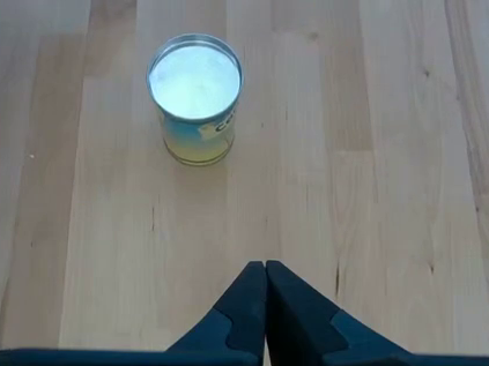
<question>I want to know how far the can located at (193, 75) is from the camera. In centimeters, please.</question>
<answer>Around 26.9 centimeters.</answer>
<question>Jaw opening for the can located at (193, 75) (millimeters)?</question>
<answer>The can located at (193, 75): about 59 millimeters.</answer>
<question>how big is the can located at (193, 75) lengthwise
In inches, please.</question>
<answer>4.2 inches or so.</answer>
